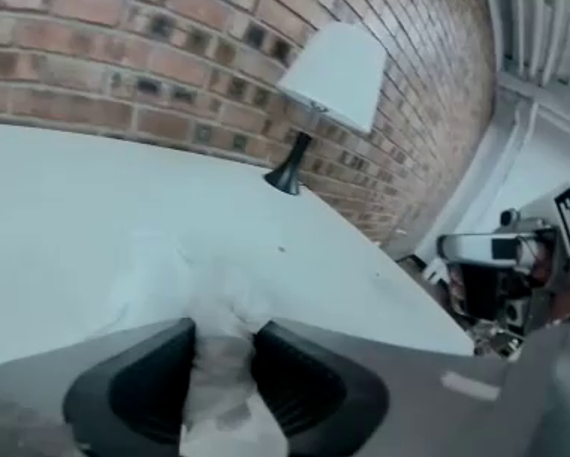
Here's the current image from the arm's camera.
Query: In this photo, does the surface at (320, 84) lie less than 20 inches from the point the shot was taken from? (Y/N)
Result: Y
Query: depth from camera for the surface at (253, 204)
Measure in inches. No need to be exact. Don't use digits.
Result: fifteen inches
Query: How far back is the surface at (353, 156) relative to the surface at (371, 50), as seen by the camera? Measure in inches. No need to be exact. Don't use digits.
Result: twenty inches
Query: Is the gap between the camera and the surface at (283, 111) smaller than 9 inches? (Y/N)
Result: N
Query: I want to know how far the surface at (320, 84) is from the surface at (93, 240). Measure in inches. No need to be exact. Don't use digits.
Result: seventeen inches
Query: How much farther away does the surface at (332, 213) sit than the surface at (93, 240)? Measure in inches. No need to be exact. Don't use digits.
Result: sixteen inches
